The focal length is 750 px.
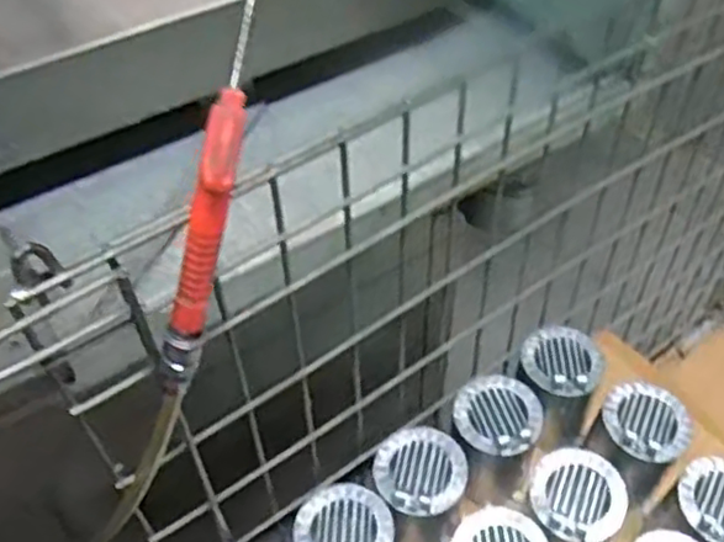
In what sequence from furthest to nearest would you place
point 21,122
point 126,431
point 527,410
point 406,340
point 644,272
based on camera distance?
point 644,272, point 527,410, point 406,340, point 21,122, point 126,431

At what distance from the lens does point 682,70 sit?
0.66 m

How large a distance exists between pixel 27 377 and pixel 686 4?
1.826ft

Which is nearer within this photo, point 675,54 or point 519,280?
point 675,54

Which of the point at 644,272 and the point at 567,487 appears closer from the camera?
the point at 567,487

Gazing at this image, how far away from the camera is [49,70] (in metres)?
0.57

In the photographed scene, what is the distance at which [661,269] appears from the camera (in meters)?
0.96

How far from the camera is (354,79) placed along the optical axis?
30.11 inches

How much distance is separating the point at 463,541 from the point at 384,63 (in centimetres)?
47.3

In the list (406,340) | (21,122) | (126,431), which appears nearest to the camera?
(126,431)

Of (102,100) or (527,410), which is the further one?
(527,410)

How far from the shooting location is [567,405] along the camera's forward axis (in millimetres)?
811

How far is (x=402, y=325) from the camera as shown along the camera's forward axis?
2.144 feet

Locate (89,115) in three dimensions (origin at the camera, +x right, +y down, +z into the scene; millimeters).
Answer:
(-216, -124, 611)

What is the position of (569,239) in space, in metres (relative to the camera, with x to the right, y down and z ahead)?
(0.207, -0.031, 0.741)

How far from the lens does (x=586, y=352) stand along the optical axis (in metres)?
0.78

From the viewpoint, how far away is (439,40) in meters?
0.79

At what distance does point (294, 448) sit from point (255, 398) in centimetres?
10.4

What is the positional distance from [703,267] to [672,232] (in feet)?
0.63

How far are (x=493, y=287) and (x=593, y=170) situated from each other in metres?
0.14

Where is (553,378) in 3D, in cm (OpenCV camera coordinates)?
(19.4, 10.9, 75.4)

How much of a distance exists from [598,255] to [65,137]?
21.25 inches

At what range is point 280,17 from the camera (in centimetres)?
67.1
